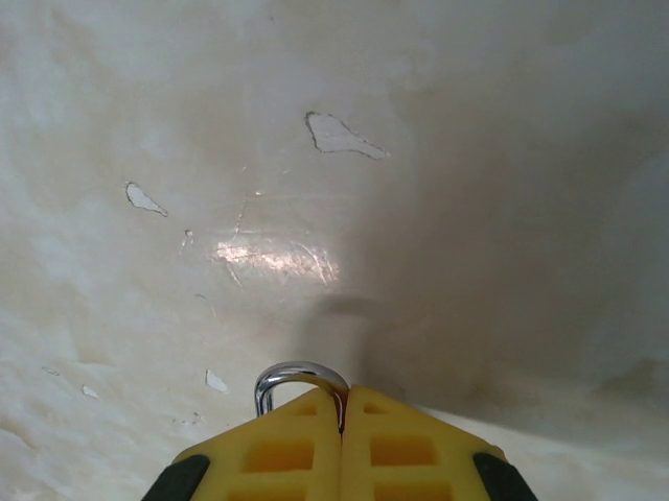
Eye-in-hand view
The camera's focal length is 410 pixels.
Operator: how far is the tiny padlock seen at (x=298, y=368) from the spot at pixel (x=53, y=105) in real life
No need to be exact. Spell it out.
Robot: Eighty-five millimetres.
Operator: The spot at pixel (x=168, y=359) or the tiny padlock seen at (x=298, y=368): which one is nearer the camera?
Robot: The tiny padlock seen at (x=298, y=368).
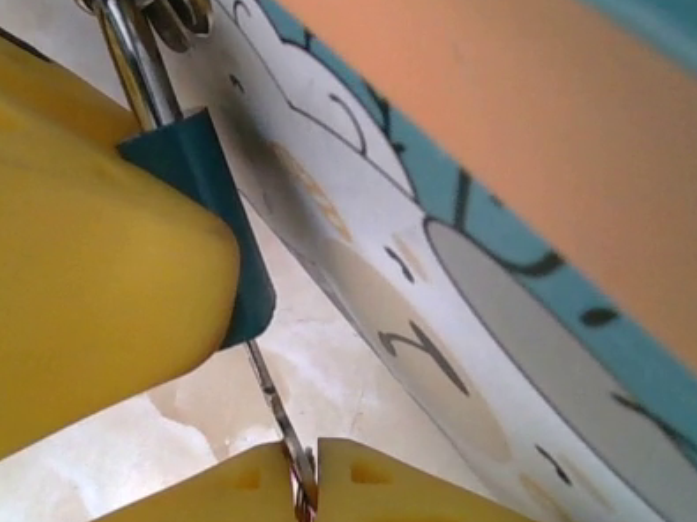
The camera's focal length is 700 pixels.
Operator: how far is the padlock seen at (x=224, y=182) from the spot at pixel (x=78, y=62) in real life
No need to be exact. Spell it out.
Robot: One hundred forty-one millimetres.
